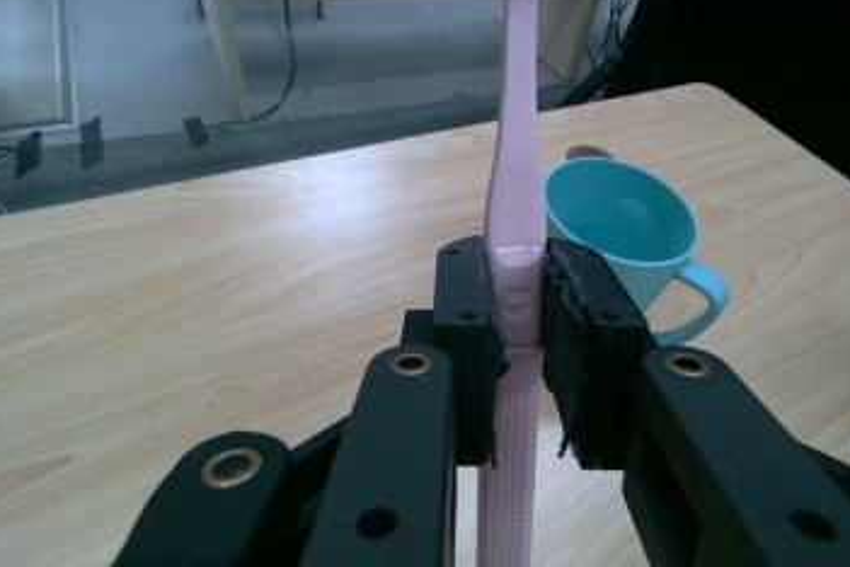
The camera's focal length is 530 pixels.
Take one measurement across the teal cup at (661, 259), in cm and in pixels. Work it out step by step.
Real span: about 11.9 cm
Endpoints: (564, 165), (718, 315)
Apparent span = sqrt((718 - 564)^2 + (315 - 165)^2) = 215 px
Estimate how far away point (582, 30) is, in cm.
177.8
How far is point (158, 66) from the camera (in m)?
1.586
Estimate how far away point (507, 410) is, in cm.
10.0
